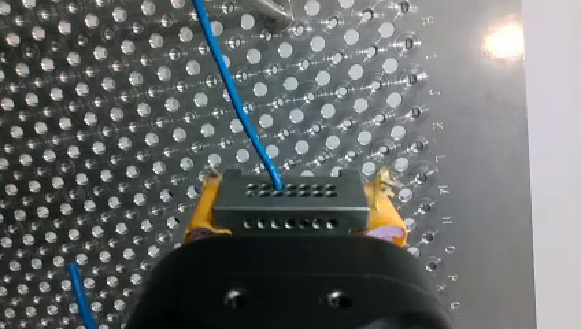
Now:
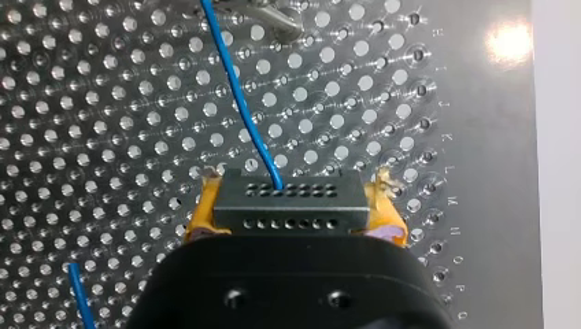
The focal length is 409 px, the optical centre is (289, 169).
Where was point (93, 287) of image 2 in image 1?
[85, 280]
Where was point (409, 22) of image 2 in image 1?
[399, 10]
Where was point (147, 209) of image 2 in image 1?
[138, 201]
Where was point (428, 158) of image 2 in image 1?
[419, 147]
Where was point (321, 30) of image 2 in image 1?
[311, 19]
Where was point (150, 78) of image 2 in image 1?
[140, 69]
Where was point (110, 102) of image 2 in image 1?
[100, 93]
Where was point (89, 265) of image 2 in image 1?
[81, 258]
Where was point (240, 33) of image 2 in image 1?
[230, 22]
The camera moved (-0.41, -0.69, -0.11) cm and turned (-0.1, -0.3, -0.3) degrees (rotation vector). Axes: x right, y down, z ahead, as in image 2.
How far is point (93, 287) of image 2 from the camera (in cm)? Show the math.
In image 1: (85, 280)
Lens distortion: small
Corrected for the turn = (85, 280) rotated by (0.1, 0.3, 0.3) degrees = (87, 278)
Disparity in y = 278 − 287 = -9 px, too small to triangulate
Depth by eye ≈ 32.0 cm
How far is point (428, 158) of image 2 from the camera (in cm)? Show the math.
In image 1: (419, 147)
Lens distortion: small
Corrected for the turn = (419, 147) rotated by (0.1, 0.3, 0.3) degrees = (421, 147)
Disparity in y = 147 − 158 = -11 px
Pixels from centre = 147 − 169 = -22 px
Depth = (focal length × move down − pixels from centre × move ahead) ÷ disparity = (409 × (-0.69) − (-22) × (-0.11)) ÷ (-11) = (-282.21 − 2.42) ÷ (-11) = -284.63 ÷ (-11) = 25.9 cm
